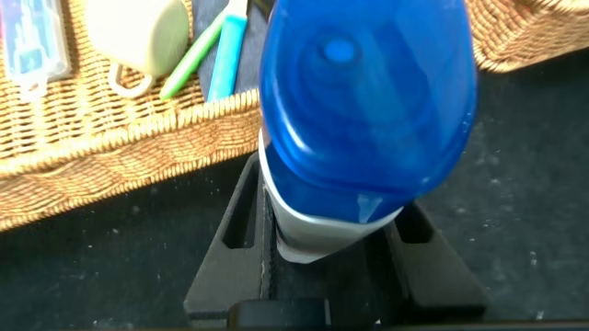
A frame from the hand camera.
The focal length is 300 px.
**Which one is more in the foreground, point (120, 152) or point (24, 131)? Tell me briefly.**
The closer one is point (120, 152).

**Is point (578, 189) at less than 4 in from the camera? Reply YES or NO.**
NO

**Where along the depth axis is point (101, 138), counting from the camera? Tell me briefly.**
5.4 in or so.

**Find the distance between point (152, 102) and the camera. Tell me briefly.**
I'd say 8.3 in.

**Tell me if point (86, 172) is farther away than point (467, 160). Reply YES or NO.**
NO

